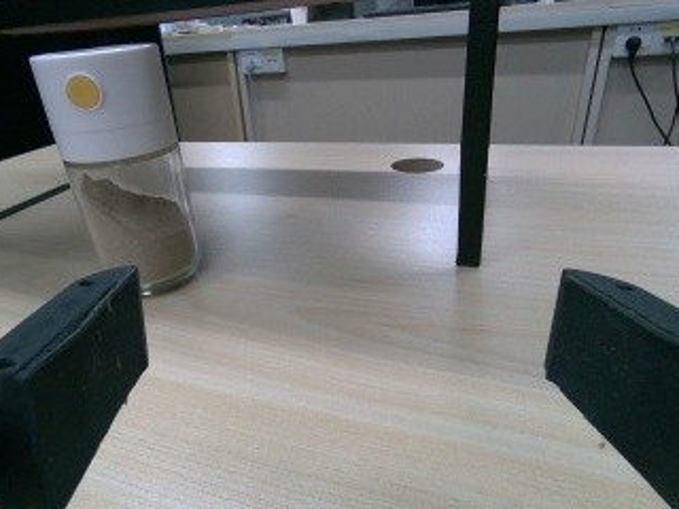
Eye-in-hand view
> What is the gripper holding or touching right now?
The gripper is not holding anything; its jaws are open and empty.
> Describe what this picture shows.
Two dark gripper jaws are open above a light wood-grain table, with a white-capped clear jar of brownish powder on the left, a black upright post behind, and a partition with power outlets in the background.
> I need to know which is nearer the camera, pixel (272, 404) or pixel (627, 297).
pixel (627, 297)
> Range to pixel (136, 213)?
0.305 m
> How far into the scene is pixel (185, 244), counting from the camera?
0.339 m
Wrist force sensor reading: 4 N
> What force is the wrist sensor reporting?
The wrist sensor is reporting 4 N.
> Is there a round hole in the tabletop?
Yes, there is a round hole toward the back of the tabletop.
> Report the depth value at the shelf leg near (476, 132).
0.311 m
